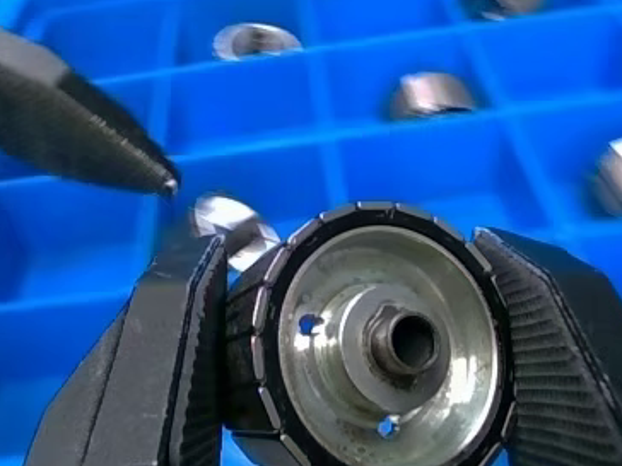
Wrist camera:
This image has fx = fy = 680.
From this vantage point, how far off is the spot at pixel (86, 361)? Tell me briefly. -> That's 2.7in.
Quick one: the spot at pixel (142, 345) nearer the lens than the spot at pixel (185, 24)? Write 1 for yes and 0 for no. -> 1
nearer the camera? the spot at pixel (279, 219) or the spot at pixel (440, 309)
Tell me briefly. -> The spot at pixel (440, 309) is closer.
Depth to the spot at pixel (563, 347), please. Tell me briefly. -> About 2.9in.
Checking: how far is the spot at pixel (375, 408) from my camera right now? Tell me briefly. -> Roughly 3.2in.
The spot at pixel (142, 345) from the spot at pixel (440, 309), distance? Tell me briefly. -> That's roughly 1.5in.
